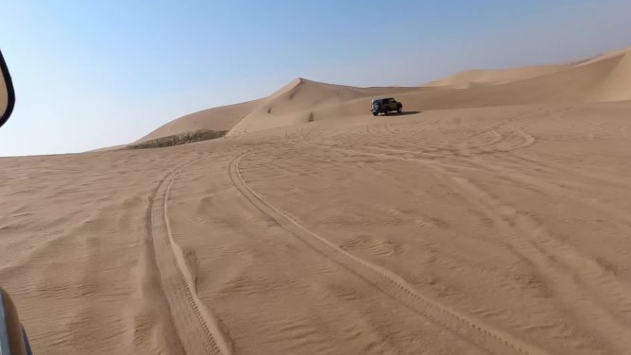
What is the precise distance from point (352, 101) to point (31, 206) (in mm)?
43860

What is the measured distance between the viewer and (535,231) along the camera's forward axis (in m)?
4.97

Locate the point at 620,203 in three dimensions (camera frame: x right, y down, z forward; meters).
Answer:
(3.77, 0.32, 5.86)

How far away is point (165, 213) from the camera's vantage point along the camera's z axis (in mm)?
6859

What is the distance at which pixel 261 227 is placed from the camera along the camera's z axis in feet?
19.0

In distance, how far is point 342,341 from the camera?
298 centimetres

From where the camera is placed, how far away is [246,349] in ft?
9.60

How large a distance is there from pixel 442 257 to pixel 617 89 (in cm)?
3985

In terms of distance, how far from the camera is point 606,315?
10.3ft

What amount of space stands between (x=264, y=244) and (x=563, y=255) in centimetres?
290

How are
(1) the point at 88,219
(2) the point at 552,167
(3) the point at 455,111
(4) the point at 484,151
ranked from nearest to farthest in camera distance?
(1) the point at 88,219 → (2) the point at 552,167 → (4) the point at 484,151 → (3) the point at 455,111

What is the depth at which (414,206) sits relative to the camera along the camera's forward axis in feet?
21.2

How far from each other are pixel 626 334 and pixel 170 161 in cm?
1413

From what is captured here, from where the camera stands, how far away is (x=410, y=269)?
13.5 ft

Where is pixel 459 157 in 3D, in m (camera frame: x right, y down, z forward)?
(3.41, -0.48, 11.22)

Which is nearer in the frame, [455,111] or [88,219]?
[88,219]

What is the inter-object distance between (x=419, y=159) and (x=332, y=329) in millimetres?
8663

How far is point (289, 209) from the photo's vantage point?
672cm

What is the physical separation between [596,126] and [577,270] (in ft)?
45.0

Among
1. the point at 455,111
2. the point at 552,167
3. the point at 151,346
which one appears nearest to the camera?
the point at 151,346

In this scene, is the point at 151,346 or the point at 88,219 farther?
the point at 88,219

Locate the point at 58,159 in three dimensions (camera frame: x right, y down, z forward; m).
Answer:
(-9.79, -0.70, 18.04)

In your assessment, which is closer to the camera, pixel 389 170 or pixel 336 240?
pixel 336 240
